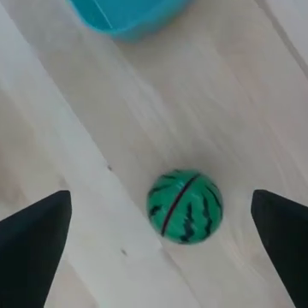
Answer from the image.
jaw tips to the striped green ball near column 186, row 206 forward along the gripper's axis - 8 cm
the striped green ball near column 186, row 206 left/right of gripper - right
